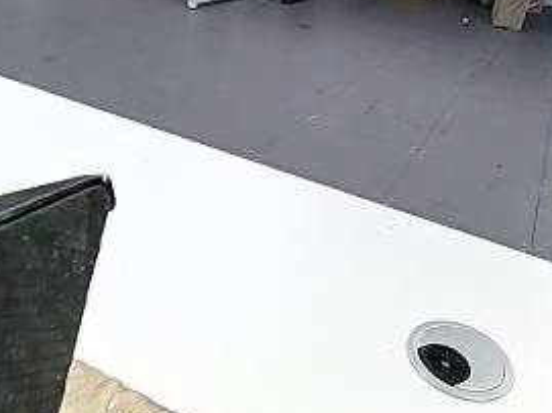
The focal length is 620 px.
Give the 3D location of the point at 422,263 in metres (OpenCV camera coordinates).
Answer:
(0.101, 0.039, 0.420)

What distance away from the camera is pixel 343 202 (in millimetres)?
475

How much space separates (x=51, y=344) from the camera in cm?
8.4

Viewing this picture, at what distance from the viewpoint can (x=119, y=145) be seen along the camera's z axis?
0.52m

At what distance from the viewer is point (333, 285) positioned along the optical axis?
390 mm

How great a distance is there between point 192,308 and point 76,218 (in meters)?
0.28

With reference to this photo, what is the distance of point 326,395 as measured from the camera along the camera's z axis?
0.32 meters

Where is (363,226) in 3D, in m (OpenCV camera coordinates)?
(0.064, 0.015, 0.448)

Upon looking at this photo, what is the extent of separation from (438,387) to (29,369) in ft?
0.94

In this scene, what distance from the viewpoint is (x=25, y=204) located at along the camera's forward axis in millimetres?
79

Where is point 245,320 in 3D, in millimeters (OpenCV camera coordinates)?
(-16, 64, 359)

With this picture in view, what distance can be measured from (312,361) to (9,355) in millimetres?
275

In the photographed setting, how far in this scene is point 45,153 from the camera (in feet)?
1.62

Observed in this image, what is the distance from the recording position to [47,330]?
0.08m

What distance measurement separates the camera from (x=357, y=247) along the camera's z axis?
0.43 meters
